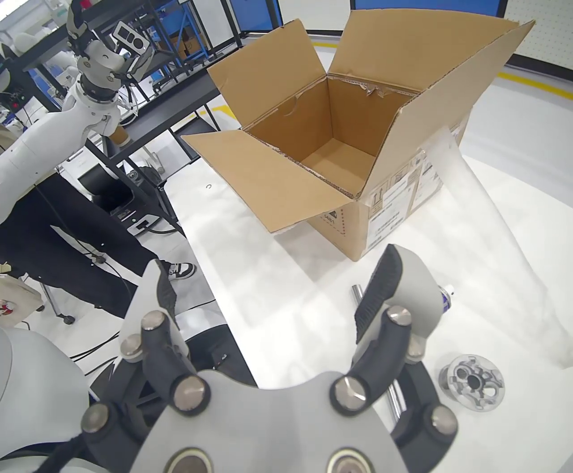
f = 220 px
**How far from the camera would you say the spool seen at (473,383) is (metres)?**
0.221 m

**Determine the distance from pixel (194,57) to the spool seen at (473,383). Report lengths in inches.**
151.1 in

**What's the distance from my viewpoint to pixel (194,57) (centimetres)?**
274.3 cm

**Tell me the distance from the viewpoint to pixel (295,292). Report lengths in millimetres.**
393 mm

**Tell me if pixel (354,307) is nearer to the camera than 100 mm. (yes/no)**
No

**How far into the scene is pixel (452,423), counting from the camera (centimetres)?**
6.2 cm

